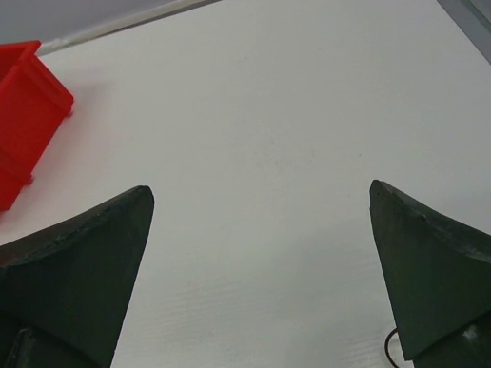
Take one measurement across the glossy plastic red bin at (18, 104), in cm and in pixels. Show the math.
Physical size ~ 15.1 cm
Opposite edges: (19, 43), (19, 191)
Apparent size = 191 - 43 = 148 px
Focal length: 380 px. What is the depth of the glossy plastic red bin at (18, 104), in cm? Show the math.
Depth = focal length * physical size / apparent size = 380 * 15.1 / 148 = 38.8 cm
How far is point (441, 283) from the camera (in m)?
0.087
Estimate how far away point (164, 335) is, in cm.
25.3
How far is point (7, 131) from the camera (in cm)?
35.2
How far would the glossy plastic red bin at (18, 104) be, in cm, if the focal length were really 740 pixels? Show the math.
Depth = focal length * physical size / apparent size = 740 * 15.1 / 148 = 75.5 cm
